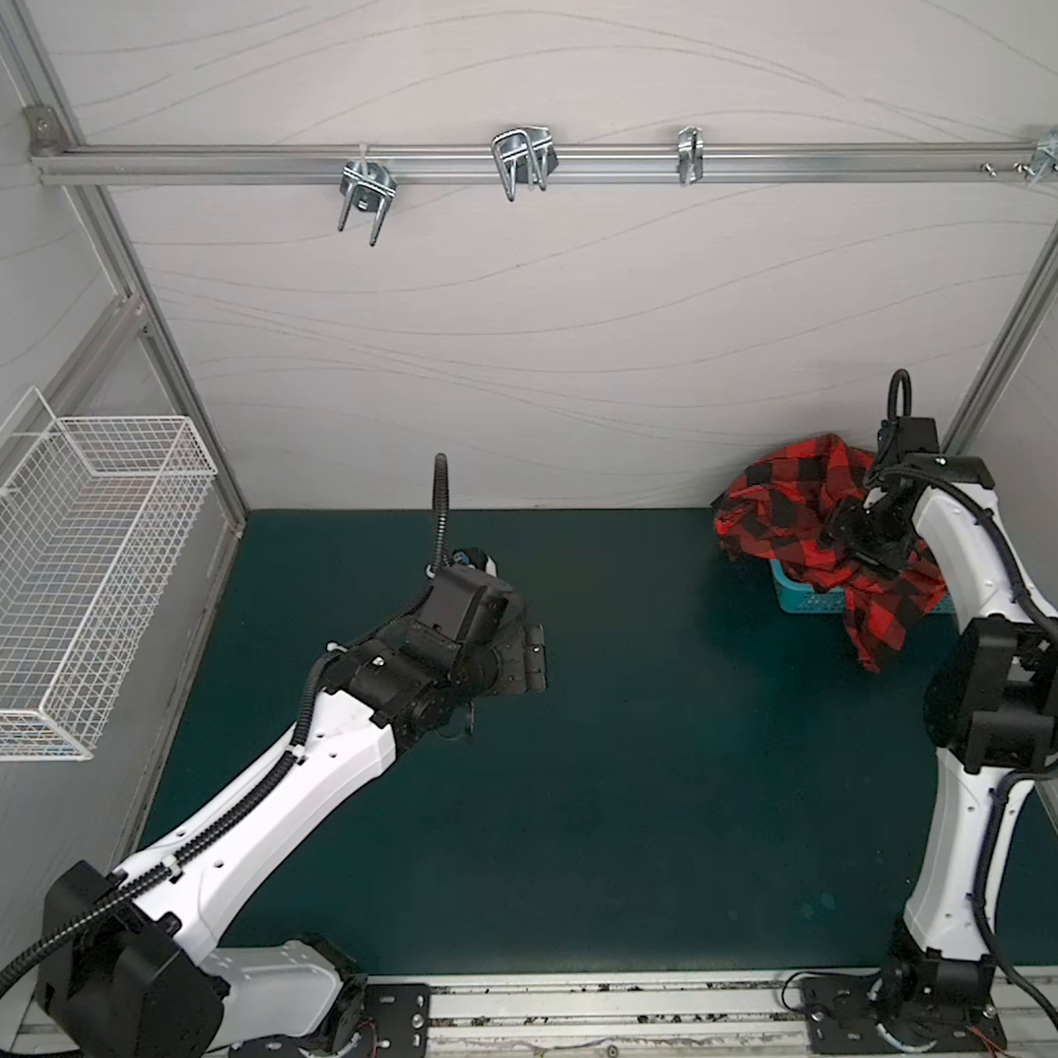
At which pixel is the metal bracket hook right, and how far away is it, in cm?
(1052, 154), 78.6 cm
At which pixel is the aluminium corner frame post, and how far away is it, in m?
(46, 125), 0.785 m
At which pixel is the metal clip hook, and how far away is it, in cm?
(691, 165), 80.4 cm
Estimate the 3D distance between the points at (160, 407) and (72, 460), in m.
0.306
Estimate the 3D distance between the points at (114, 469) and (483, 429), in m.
0.523
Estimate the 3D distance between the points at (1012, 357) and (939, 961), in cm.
82.1
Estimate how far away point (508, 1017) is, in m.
0.764
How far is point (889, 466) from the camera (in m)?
0.760
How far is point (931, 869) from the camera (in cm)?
66.0
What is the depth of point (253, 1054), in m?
0.731
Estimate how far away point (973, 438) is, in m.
1.135
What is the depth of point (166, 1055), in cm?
41.6
